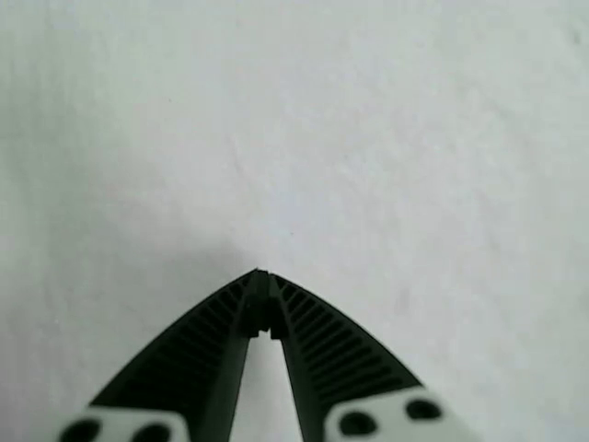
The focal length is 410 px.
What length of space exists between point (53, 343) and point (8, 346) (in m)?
0.018

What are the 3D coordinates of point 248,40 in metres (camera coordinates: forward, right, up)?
(0.150, -0.016, 0.064)

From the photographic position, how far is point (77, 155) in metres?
0.154

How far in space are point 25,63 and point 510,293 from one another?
194 millimetres

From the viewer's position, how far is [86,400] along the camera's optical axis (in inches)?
5.89

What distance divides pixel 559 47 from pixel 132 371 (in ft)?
0.529

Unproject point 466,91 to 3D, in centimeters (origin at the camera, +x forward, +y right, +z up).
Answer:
(14.2, 5.8, 4.4)

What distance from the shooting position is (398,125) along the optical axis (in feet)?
0.472

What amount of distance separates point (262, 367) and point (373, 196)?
70mm

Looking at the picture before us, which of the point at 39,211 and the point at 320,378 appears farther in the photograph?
the point at 39,211

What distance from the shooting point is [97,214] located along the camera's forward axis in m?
0.152

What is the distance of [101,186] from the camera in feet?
0.501

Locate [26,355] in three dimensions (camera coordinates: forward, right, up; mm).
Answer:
(153, -98, -50)

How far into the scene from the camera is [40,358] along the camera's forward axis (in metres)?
0.152

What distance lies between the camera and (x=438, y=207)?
0.141m

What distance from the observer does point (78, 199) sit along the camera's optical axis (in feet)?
0.503

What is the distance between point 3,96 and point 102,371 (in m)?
0.111

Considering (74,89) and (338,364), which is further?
(74,89)

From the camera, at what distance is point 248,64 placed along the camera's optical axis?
0.150 meters

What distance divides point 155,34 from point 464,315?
14.8cm

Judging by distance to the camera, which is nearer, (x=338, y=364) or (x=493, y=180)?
(x=338, y=364)
